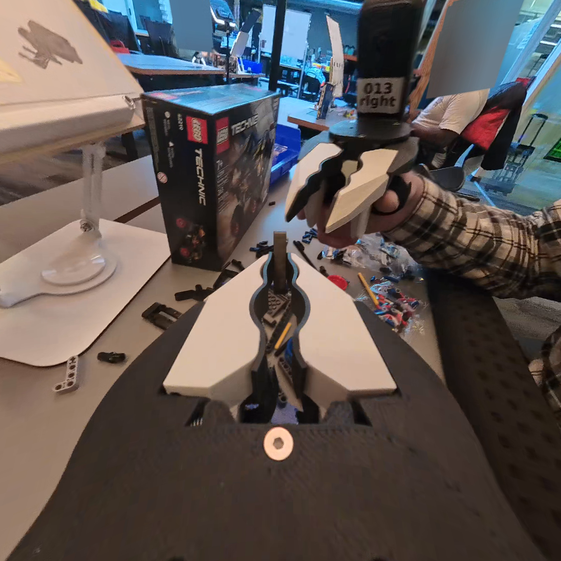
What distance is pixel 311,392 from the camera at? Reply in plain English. It's 7.1 cm away.
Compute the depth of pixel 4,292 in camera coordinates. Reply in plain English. Close to 25.5 cm.
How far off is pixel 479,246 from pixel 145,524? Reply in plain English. roughly 42.1 cm
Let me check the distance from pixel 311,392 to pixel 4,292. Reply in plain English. approx 36.0 cm
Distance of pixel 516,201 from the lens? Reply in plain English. I'd estimate 312.1 cm.
